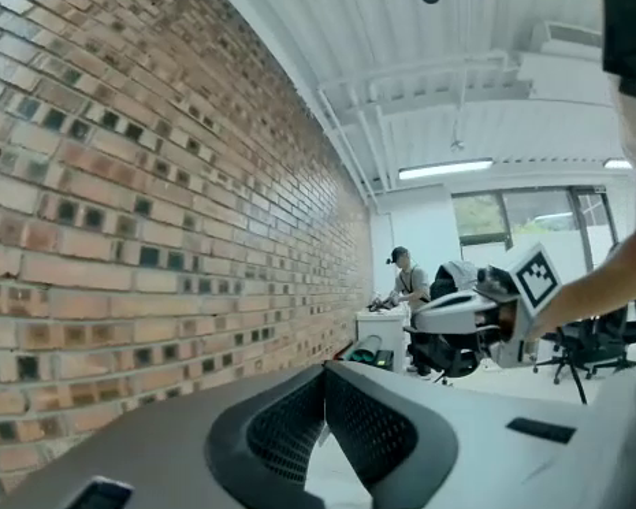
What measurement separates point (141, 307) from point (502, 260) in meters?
0.709

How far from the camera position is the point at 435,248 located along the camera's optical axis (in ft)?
9.725

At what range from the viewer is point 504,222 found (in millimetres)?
2753

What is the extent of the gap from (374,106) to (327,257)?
1.432 metres

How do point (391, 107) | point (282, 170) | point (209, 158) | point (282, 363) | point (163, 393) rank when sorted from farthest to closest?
point (391, 107) > point (282, 170) > point (282, 363) > point (209, 158) > point (163, 393)

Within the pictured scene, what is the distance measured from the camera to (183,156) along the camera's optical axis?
1.750 ft

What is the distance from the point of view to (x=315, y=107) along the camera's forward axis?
153.1 cm

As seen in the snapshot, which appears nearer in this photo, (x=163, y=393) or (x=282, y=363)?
(x=163, y=393)

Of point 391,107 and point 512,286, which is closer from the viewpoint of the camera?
point 512,286

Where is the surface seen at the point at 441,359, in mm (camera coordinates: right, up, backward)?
(875, -744, -1237)

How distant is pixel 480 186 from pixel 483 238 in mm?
918

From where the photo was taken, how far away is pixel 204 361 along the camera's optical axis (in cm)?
53.3

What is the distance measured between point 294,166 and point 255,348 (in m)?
0.999

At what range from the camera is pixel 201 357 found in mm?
529

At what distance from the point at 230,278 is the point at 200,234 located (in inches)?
7.13

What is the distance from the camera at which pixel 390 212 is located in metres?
3.396

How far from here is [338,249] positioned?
1.779 metres

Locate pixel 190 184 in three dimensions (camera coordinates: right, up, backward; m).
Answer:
(-0.385, 0.215, -0.557)

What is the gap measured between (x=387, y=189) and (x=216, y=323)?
10.888ft

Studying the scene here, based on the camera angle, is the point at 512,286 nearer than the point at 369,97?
Yes

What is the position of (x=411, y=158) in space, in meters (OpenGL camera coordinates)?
(1.366, 1.439, -2.751)

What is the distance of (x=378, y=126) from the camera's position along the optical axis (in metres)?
1.967

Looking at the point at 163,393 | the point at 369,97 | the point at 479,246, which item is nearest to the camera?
the point at 163,393
